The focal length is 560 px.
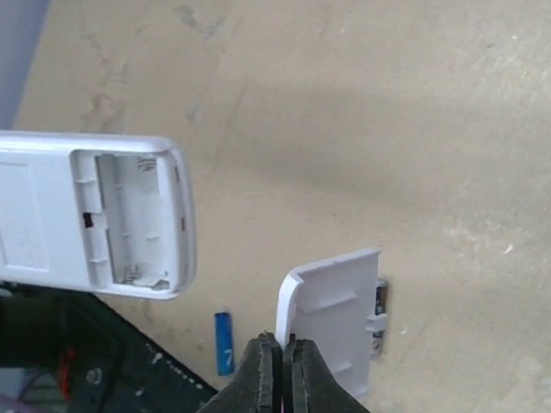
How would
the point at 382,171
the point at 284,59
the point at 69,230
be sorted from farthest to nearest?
the point at 284,59, the point at 382,171, the point at 69,230

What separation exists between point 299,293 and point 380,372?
0.19 m

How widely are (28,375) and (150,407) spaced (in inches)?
7.05

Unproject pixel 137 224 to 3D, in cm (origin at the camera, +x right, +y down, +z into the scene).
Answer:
(-4.3, 0.6, 17.7)

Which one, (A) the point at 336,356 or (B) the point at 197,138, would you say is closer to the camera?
(A) the point at 336,356

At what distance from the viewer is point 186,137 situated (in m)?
0.46

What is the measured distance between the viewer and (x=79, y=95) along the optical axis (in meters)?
0.59

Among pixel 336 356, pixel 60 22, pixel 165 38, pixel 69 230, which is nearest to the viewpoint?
pixel 336 356

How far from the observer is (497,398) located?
0.26m

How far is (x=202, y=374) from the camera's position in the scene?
1.289 feet

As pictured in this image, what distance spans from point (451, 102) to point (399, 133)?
0.03 metres

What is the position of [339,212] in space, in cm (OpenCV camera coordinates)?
(3.9, 0.4, 34.1)

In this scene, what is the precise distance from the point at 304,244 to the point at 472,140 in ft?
0.40

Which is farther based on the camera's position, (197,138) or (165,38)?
(165,38)

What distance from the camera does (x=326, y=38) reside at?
14.88 inches

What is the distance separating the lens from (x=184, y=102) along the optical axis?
0.47 metres

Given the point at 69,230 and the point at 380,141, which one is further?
the point at 380,141

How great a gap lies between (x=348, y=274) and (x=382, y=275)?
6.74 inches

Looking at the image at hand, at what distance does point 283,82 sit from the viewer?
39.6 centimetres

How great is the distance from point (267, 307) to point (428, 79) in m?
0.17

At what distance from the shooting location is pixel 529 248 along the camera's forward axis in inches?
10.32

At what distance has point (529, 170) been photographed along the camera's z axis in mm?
270

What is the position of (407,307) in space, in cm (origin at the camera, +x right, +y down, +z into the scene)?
(7.2, 5.5, 29.8)
